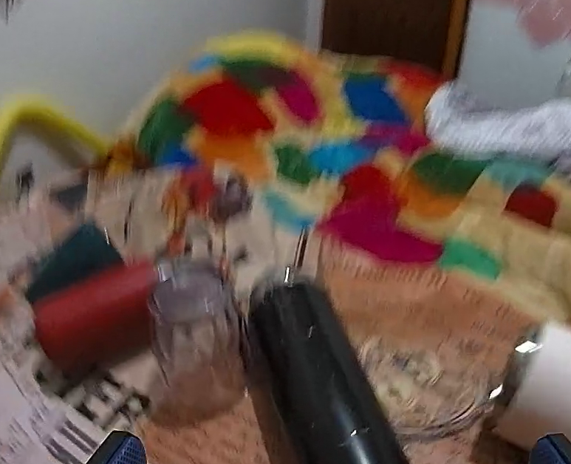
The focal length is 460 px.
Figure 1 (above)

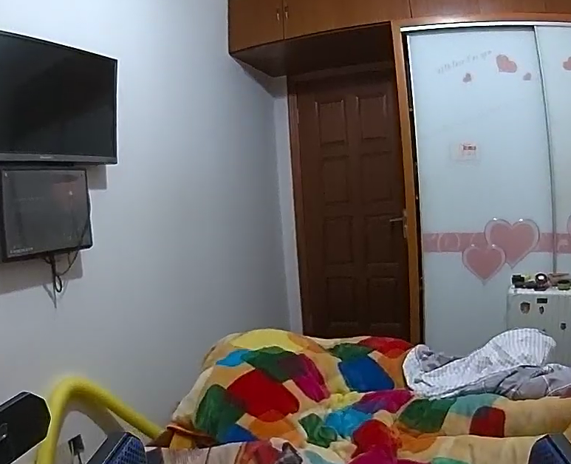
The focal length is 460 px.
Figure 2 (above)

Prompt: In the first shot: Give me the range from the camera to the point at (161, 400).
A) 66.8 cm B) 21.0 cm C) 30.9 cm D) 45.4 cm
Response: C) 30.9 cm

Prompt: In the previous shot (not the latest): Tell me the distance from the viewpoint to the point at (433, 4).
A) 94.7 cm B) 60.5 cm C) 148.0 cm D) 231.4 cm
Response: D) 231.4 cm

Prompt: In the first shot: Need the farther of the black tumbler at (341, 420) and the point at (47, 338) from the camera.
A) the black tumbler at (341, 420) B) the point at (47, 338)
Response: B) the point at (47, 338)

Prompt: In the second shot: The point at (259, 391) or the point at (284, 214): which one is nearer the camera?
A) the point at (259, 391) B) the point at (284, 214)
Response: A) the point at (259, 391)

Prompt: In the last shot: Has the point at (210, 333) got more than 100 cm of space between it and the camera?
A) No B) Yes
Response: B) Yes

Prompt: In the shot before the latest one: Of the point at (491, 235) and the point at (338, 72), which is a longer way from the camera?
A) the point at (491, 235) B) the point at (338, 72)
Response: B) the point at (338, 72)

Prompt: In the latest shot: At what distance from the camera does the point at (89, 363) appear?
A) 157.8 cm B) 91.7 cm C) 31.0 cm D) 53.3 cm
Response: A) 157.8 cm

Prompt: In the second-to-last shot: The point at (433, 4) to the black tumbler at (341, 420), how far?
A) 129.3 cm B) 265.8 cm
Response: B) 265.8 cm

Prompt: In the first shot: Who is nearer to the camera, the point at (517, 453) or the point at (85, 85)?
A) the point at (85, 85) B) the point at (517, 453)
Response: B) the point at (517, 453)

